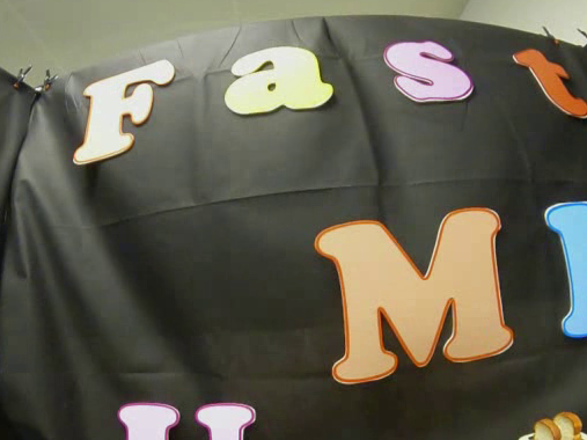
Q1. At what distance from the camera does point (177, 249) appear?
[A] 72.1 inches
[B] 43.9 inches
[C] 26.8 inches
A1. [C] 26.8 inches

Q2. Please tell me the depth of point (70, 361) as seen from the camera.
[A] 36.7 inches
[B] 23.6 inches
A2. [B] 23.6 inches

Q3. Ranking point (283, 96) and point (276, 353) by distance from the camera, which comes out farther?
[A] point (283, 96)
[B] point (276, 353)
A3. [A] point (283, 96)

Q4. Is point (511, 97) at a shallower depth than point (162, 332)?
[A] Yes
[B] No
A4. [B] No

